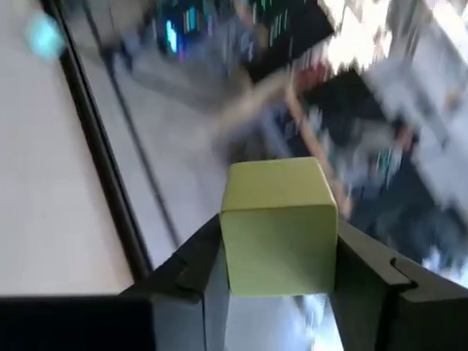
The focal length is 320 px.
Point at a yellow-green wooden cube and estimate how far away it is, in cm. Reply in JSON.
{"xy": [280, 237], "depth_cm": 8.4}
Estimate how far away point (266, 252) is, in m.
0.09
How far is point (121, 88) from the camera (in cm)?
214.4
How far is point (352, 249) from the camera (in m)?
0.08
